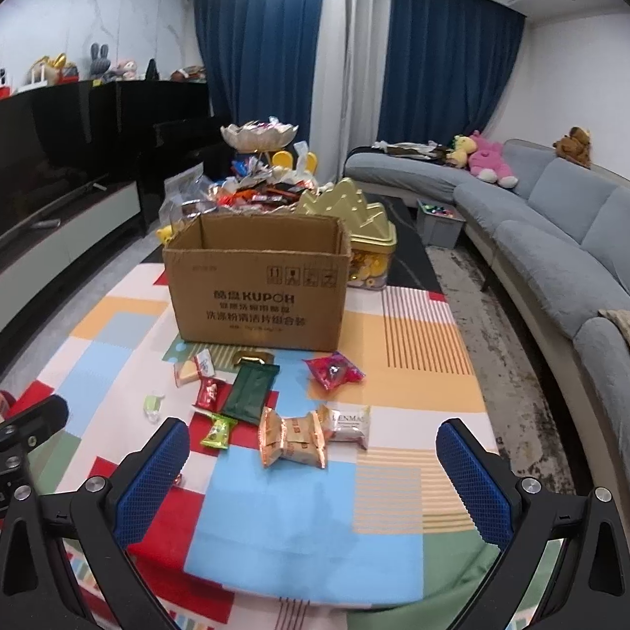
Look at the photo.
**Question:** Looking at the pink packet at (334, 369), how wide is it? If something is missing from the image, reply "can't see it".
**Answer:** ~1.5 inches.

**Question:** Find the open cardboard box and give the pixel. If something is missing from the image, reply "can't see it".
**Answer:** (260, 296)

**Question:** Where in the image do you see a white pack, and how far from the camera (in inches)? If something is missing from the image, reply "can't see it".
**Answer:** (350, 424), 12.3 inches

